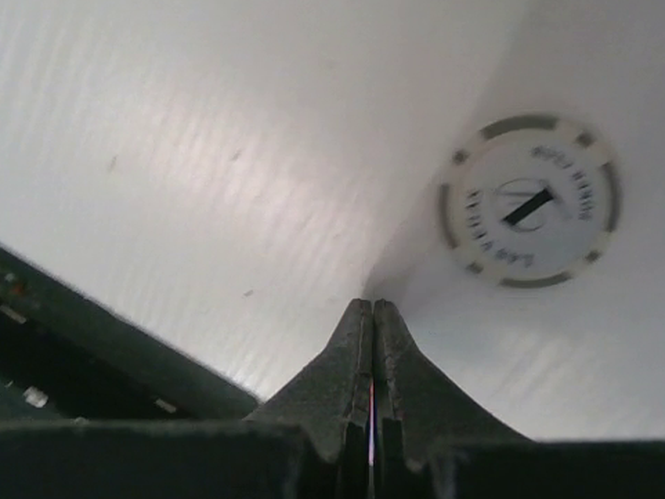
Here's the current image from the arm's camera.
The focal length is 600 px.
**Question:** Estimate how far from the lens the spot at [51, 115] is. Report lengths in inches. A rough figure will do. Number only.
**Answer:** 6

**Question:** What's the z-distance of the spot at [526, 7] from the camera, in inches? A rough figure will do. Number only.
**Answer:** 5

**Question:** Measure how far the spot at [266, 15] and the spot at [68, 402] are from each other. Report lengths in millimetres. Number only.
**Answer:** 132

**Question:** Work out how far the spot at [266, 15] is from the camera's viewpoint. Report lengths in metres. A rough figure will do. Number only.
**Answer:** 0.13

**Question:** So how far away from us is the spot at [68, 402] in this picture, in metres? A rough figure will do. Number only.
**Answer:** 0.19

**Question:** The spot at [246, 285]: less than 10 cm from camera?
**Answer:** No

